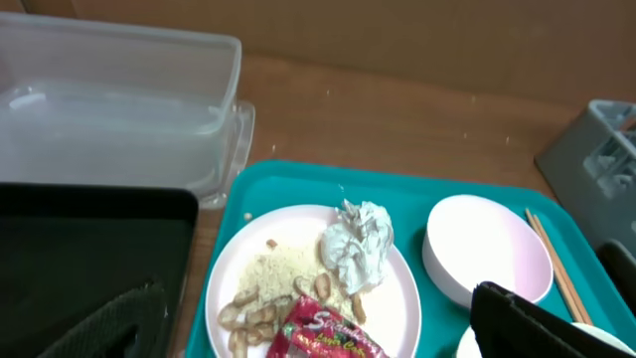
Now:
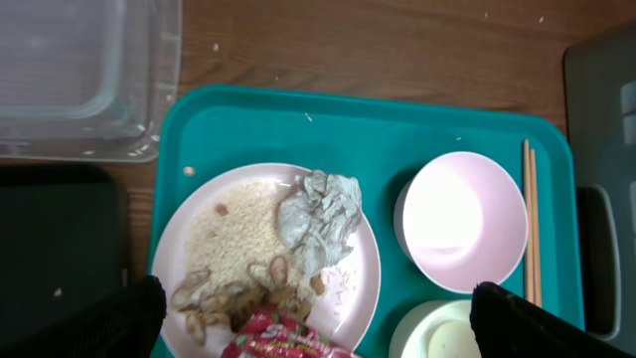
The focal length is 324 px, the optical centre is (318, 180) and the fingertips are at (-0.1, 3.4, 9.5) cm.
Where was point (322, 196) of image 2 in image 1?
[358, 216]
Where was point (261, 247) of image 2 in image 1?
[306, 269]
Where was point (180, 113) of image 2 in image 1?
[246, 178]
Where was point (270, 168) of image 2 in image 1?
[313, 210]
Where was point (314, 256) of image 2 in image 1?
[355, 267]
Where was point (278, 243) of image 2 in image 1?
[321, 267]
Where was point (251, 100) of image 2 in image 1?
[298, 173]
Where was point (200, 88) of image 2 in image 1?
[261, 161]
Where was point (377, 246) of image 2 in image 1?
[410, 272]
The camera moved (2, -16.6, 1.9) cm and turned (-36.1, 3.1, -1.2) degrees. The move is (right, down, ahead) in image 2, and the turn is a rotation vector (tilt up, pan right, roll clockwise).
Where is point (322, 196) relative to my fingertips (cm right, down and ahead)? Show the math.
Match in image 1: (358, 216)
Lens distortion: small
Without the rotation = (358, 216) rotated by (36.1, -3.1, 1.2) degrees = (346, -4)
Disparity in y = -4 - 196 = -200 px
Pixels from centre = -4 - 180 = -184 px
Depth = (focal length × move down - pixels from centre × move ahead) / disparity = (324 × (-16.6) - (-184) × 1.9) / (-200) = (-5378.4 - (-349.6)) / (-200) = -5028.8 / (-200) = 25.1 cm
Right of the camera = (x - centre x) × depth / focal length = (322 - 318) × 25.1 / 324 = 0.3 cm
Down from the camera = (y - centre y) × depth / focal length = (196 - 180) × 25.1 / 324 = 1.2 cm
From the fingertips = (right, down, depth) - fingertips = (0.3, 1.2, 25.1) - (-0.1, 3.4, 9.5) = (0.4, -2.2, 15.6) cm
Between the fingers? no
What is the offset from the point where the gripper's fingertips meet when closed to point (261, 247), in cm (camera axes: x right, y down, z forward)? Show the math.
Match in image 1: (306, 269)
Lens distortion: small
Without the rotation = (306, 269) rotated by (36.1, -3.1, 1.2) degrees = (287, 57)
Disparity in y = 57 - 247 = -190 px
Pixels from centre = 57 - 180 = -123 px
Depth = (focal length × move down - pixels from centre × move ahead) / disparity = (324 × (-16.6) - (-123) × 1.9) / (-190) = (-5378.4 - (-233.7)) / (-190) = -5144.7 / (-190) = 27.1 cm
Right of the camera = (x - centre x) × depth / focal length = (261 - 318) × 27.1 / 324 = -4.8 cm
Down from the camera = (y - centre y) × depth / focal length = (247 - 180) × 27.1 / 324 = 5.6 cm
From the fingertips = (right, down, depth) - fingertips = (-4.8, 5.6, 27.1) - (-0.1, 3.4, 9.5) = (-4.7, 2.2, 17.6) cm
Between the fingers? no
